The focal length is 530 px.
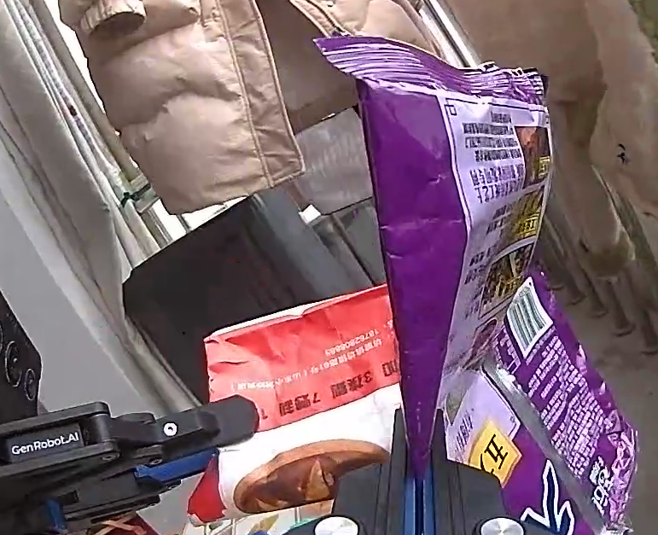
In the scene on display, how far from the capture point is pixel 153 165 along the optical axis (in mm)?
756

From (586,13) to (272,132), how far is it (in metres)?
0.43

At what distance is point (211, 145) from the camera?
0.71m

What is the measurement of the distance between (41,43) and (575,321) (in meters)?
1.67

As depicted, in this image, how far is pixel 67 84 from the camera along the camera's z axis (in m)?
1.29

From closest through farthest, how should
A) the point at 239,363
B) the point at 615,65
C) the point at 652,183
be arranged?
the point at 239,363 → the point at 615,65 → the point at 652,183

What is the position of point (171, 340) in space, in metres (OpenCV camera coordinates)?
(-0.393, 0.172, 1.250)

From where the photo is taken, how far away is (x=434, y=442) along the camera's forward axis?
0.10 metres

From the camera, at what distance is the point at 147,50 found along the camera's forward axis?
68.8 centimetres

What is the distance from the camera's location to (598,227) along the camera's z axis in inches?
28.40

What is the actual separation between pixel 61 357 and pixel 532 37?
123.9 cm

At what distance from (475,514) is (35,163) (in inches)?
56.64

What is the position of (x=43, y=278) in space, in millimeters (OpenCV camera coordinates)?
(-716, 16, 1166)

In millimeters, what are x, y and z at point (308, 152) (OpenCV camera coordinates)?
(-67, -342, 1543)

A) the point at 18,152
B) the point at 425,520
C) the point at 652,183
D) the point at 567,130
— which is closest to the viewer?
the point at 425,520

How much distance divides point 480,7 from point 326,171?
2.869 feet

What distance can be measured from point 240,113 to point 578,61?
456mm

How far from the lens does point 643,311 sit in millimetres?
987

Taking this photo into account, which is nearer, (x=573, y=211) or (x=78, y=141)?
(x=573, y=211)

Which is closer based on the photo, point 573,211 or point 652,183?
point 652,183

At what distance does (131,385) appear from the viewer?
1.22 metres

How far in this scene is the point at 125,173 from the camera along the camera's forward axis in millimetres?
1723

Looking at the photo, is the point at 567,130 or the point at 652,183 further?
the point at 567,130
